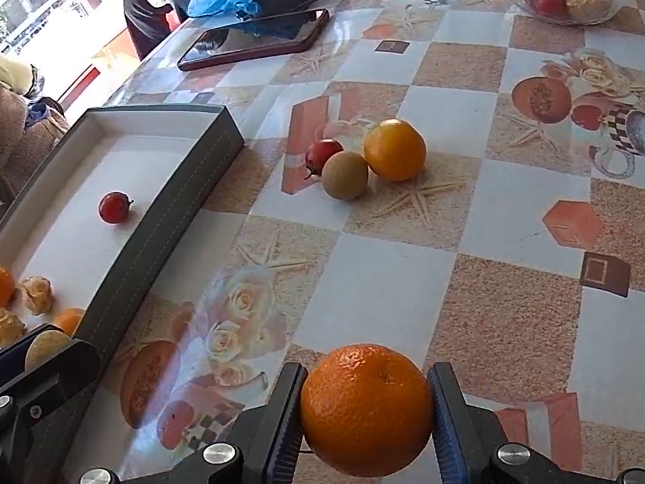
the phone range from camera: 14 inches.
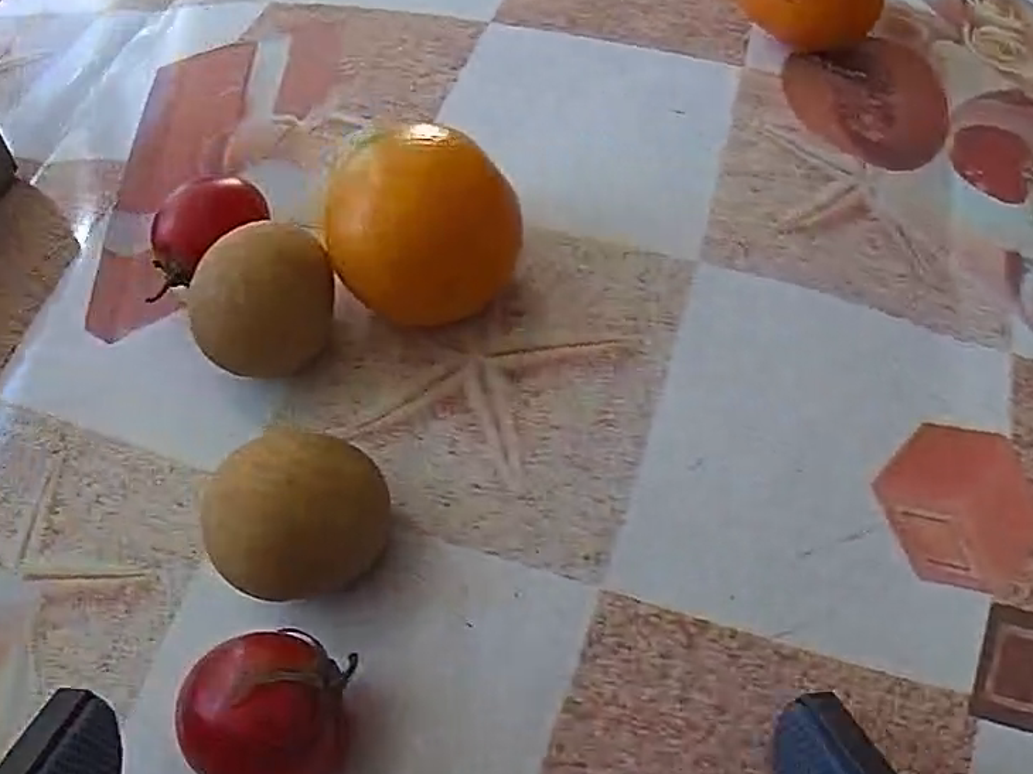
the red tomato at <263, 699> range from camera: 4 inches.
